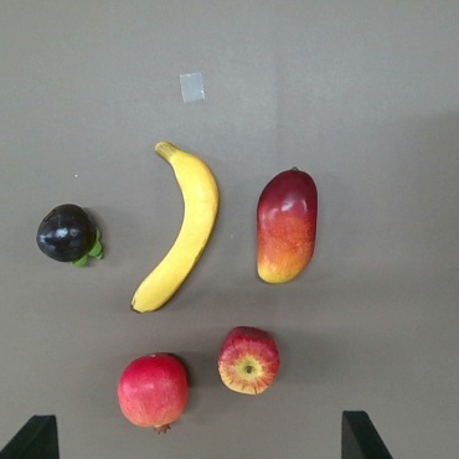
Measure the gap from the fingertips to the banana. (in millimeters) Reply in plain English.

Right now, the banana is 373 millimeters from the gripper tips.

Measure the gap from the fingertips to the fruit near [153, 385]. (in millimeters) Reply in plain English.

Right now, the fruit near [153, 385] is 362 millimeters from the gripper tips.

